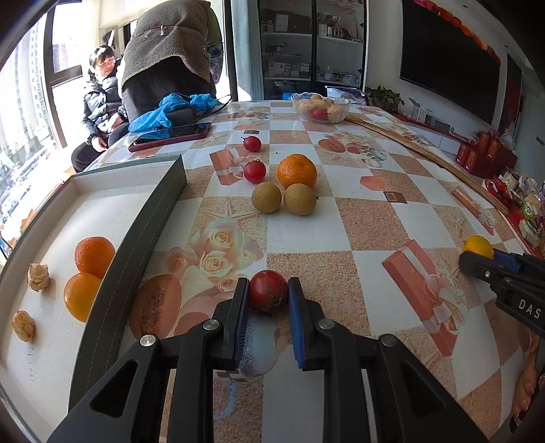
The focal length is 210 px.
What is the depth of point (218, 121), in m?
0.380
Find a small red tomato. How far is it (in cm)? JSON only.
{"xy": [267, 289], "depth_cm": 10.5}
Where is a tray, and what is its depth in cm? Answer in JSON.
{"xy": [125, 203], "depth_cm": 19.3}
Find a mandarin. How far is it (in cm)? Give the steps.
Location: (296, 168)
Edge pixels: (277, 171), (316, 170)
Size in the image = √((316 − 277)² + (171 − 170)²) = 39 px
Physical size ≈ 3.5 cm
Distance = focal length × physical size / size in the image = 210 × 3.5 / 39 = 18.8 cm
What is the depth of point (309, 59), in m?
1.300
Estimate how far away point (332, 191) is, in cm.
19.8
